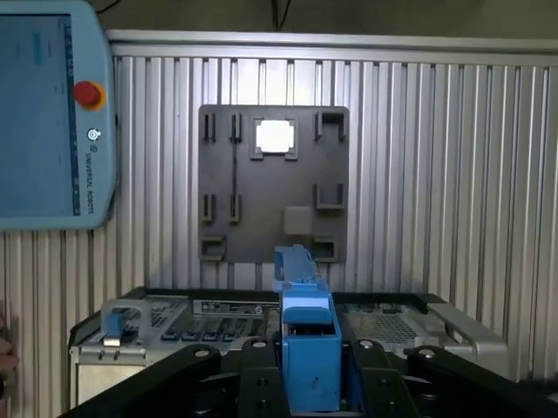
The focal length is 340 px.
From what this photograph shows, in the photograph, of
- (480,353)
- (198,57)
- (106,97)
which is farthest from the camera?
(198,57)

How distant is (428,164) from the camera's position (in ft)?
1.58

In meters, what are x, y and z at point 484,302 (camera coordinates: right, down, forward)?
(0.293, 0.128, 0.484)

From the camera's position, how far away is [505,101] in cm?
48.0

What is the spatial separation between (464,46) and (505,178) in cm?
19.3

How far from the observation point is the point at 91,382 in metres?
0.32

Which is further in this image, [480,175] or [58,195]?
[480,175]

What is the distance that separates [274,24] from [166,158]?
40.02 inches

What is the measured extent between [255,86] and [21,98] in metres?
0.31

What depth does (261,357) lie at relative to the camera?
9.9 cm

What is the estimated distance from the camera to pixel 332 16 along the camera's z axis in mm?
1267

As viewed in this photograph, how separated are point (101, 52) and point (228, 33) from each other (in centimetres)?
16.7

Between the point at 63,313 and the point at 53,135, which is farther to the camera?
the point at 63,313

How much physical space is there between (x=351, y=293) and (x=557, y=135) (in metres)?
0.37

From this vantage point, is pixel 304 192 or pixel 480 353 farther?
pixel 304 192

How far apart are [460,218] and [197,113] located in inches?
15.61

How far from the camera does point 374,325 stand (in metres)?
0.39

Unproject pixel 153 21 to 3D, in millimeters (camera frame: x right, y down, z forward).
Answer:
(-467, -714, 1264)

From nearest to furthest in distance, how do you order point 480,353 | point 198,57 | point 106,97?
point 480,353 < point 106,97 < point 198,57

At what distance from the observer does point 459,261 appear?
1.584 feet

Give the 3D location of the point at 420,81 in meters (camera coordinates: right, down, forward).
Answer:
(0.200, -0.185, 0.478)

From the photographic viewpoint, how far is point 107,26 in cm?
126.3

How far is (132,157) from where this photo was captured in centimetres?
47.7
